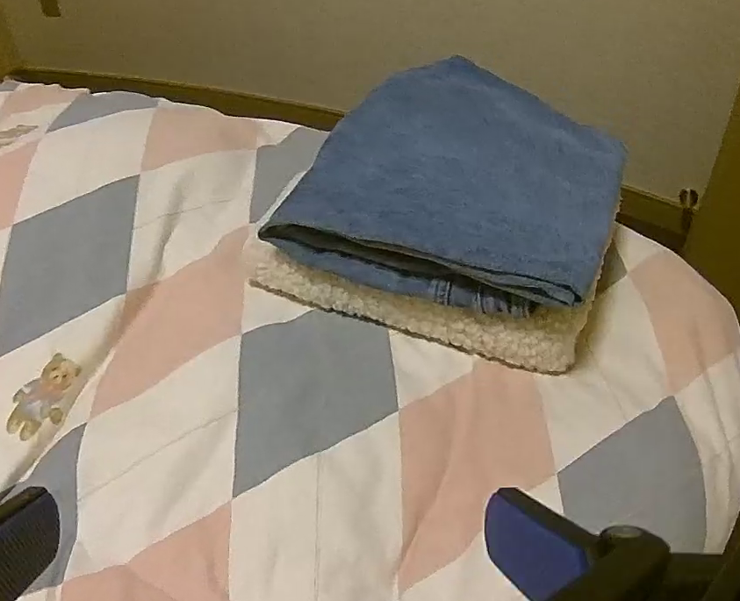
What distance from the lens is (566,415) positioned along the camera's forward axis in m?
0.47

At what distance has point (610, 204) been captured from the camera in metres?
0.50

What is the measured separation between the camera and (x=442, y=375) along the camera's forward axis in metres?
0.51

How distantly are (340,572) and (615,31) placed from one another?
1284 mm

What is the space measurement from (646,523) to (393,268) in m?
0.26

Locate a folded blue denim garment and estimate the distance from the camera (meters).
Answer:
(462, 180), 0.510 meters

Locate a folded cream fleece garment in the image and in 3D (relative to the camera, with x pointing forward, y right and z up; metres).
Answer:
(462, 323), at (0.502, 0.071, -0.017)

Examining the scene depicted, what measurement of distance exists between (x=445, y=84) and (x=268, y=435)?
35.8 centimetres

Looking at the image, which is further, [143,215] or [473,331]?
[143,215]

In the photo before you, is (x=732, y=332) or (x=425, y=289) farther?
(x=732, y=332)

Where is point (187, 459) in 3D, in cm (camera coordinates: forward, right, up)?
(44.9, -13.0, -11.4)

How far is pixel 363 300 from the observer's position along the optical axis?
526mm

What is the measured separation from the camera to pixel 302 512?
0.42 meters

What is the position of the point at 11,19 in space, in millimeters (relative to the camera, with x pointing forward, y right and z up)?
(1861, -1188, 995)

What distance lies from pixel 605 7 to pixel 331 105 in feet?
2.57

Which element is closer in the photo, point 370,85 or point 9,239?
point 9,239

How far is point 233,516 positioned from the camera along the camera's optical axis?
1.386 feet

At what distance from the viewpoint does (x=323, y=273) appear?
0.53 meters

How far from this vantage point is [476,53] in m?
1.45
